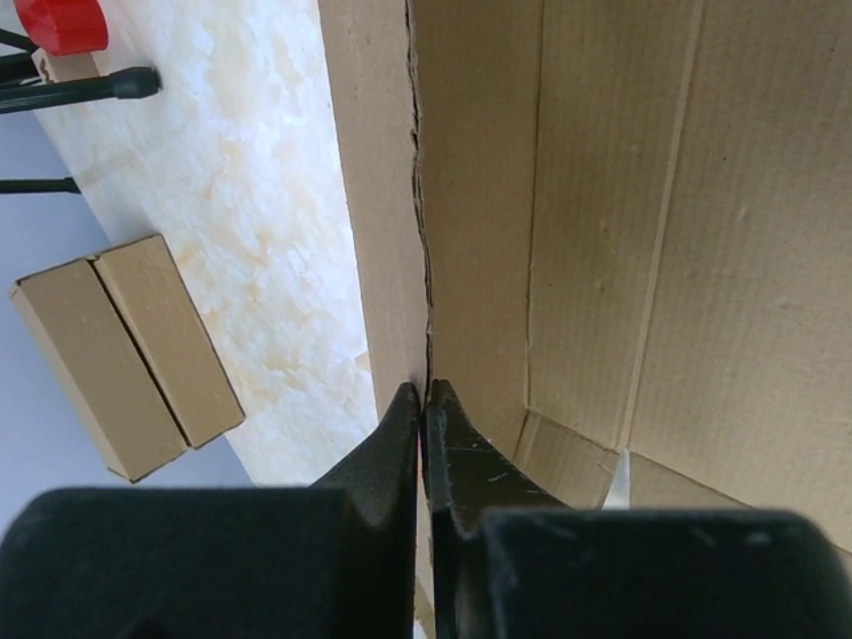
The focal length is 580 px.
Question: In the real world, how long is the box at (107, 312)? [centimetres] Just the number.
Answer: 17.7

